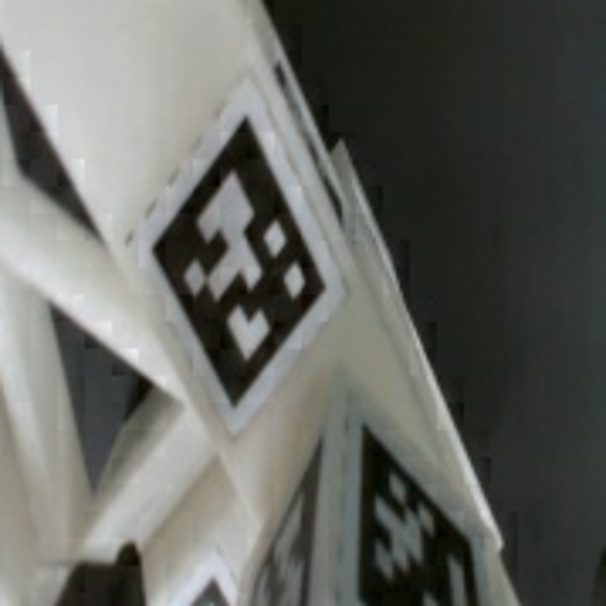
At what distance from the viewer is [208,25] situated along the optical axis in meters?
0.080

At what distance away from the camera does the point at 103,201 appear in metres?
0.087

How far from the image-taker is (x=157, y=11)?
0.267 ft

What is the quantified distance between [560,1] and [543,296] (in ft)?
0.192

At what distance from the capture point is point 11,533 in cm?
13.3

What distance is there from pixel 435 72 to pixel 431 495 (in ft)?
0.403

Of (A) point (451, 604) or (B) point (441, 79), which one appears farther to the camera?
(B) point (441, 79)

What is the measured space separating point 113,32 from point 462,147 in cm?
13.2

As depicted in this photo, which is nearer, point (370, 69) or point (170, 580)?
point (170, 580)

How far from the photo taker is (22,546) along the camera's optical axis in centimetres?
13.3

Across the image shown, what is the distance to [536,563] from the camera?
215mm

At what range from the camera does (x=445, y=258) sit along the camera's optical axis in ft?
0.629

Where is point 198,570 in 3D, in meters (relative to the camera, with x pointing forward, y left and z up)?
(0.104, 0.020, -0.029)

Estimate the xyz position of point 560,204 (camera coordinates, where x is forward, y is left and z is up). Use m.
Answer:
(0.188, -0.092, 0.020)

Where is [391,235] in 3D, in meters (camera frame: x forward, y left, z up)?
(0.190, -0.032, 0.014)

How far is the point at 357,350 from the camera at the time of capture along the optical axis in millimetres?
86

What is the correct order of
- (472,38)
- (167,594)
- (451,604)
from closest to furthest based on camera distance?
(451,604), (167,594), (472,38)

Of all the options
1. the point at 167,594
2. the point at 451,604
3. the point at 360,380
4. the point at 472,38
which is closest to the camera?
the point at 451,604

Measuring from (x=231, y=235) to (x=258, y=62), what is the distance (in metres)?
0.016

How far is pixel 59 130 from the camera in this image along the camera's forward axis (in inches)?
3.40

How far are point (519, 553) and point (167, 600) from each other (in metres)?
0.159

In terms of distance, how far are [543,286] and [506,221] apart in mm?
21
